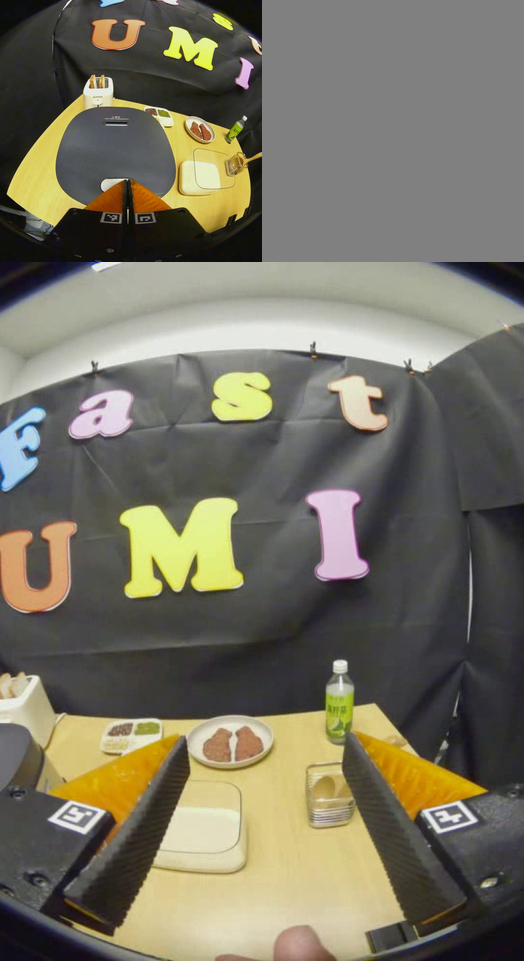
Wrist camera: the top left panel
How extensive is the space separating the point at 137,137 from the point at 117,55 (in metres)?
0.609

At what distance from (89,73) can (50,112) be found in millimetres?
439

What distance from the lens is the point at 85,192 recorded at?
0.431 feet

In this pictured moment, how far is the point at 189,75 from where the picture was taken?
563 mm

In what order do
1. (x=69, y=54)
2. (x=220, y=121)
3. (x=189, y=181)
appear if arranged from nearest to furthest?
(x=189, y=181) → (x=69, y=54) → (x=220, y=121)

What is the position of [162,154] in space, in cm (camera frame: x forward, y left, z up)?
(18.6, -5.3, -4.4)

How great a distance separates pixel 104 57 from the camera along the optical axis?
539 millimetres

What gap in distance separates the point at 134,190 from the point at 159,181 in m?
0.054

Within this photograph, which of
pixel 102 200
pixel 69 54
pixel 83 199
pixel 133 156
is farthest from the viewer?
pixel 69 54

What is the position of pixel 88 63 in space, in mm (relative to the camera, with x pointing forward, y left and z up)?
(565, 260, 467)

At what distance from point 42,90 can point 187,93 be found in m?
0.951

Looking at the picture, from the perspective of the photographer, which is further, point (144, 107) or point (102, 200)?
point (144, 107)

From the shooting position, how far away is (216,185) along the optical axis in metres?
0.283

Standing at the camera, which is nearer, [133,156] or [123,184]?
[123,184]

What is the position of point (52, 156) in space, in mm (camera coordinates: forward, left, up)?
(337, 279, -103)

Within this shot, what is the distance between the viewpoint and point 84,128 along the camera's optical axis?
0.202m

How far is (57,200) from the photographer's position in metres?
0.233

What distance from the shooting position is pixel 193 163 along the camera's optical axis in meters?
0.328

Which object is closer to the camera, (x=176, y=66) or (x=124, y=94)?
(x=176, y=66)

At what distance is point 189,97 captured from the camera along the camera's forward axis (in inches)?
25.96

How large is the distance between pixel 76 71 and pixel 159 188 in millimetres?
817

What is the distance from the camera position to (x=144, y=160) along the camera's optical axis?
0.175 metres

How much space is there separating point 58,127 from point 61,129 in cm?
2.4
